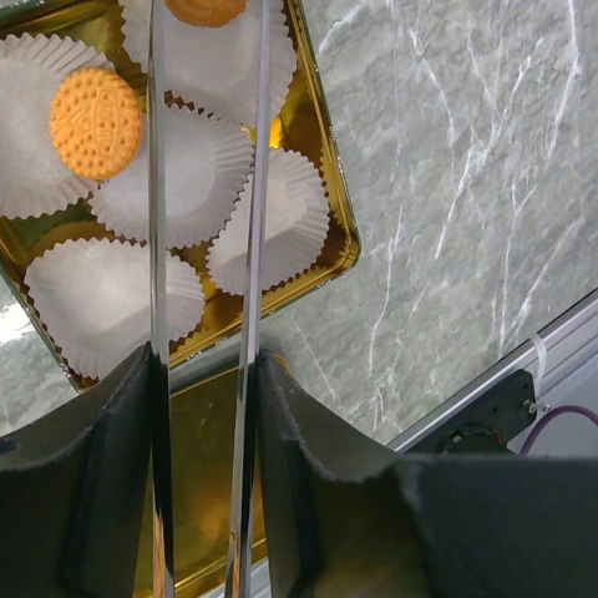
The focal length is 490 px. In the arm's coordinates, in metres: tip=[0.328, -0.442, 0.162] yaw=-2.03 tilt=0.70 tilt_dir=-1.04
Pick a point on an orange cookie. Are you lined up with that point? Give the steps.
Orange cookie: at (95, 118)
Spot straight below the gripper: (115, 265)
Error right in the picture ≈ -0.010 m
Error up in the picture ≈ 0.073 m
Picture right, in the arm's axes = (cos(yaw), sin(yaw)) = (cos(-2.03), sin(-2.03)) = (-0.443, -0.896)
Picture up, in the arm's axes = (-sin(yaw), cos(yaw)) = (0.896, -0.443)
Move = error right * picture right + error up * picture up = -0.010 * (-0.443, -0.896) + 0.073 * (0.896, -0.443) = (0.070, -0.023) m
Goal = tip + move = (0.328, -0.442) + (0.070, -0.023) = (0.398, -0.465) m
Length of the move = sqrt(0.070^2 + (-0.023)^2) = 0.074 m
Lined up (within 0.02 m)? 0.074 >= 0.02, so no
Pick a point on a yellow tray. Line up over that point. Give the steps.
Yellow tray: at (302, 130)
Spot straight below the gripper: (115, 265)
Error right in the picture ≈ 0.096 m
Error up in the picture ≈ 0.071 m
Picture right, in the arm's axes = (cos(yaw), sin(yaw)) = (cos(-2.03), sin(-2.03)) = (-0.443, -0.896)
Picture up, in the arm's axes = (-sin(yaw), cos(yaw)) = (0.896, -0.443)
Move = error right * picture right + error up * picture up = 0.096 * (-0.443, -0.896) + 0.071 * (0.896, -0.443) = (0.021, -0.117) m
Goal = tip + move = (0.328, -0.442) + (0.021, -0.117) = (0.349, -0.559) m
Length of the move = sqrt(0.021^2 + (-0.117)^2) = 0.119 m
Lined up already (within 0.02 m)? 0.119 >= 0.02, so no
